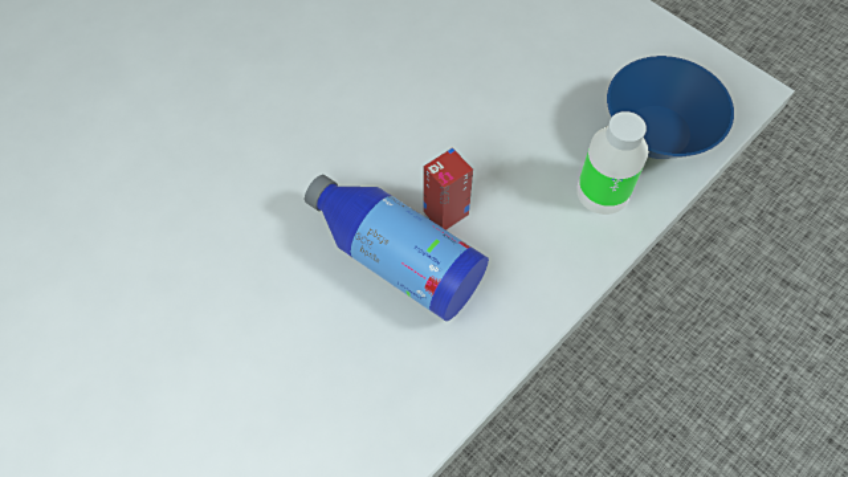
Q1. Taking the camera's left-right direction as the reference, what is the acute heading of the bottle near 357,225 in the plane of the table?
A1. 37 deg.

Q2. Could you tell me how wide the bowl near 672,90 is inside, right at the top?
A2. 11.0 cm.

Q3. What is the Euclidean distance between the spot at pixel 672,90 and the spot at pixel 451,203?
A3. 26.1 cm.

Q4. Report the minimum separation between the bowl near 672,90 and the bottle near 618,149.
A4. 0.6 cm.

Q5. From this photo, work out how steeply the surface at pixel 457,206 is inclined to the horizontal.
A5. 90 deg.

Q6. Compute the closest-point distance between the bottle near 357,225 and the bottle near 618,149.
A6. 11.9 cm.

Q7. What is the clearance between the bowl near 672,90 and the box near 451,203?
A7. 14.9 cm.

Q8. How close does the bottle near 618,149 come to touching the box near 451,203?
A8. 10.4 cm.

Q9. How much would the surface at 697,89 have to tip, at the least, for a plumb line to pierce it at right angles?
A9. 59 deg.

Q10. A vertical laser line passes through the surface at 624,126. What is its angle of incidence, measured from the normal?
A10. 0 deg.

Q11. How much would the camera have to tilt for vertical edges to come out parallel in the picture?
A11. 61 deg.

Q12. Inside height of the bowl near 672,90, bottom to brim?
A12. 4.1 cm.

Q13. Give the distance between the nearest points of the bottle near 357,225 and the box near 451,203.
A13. 1.3 cm.

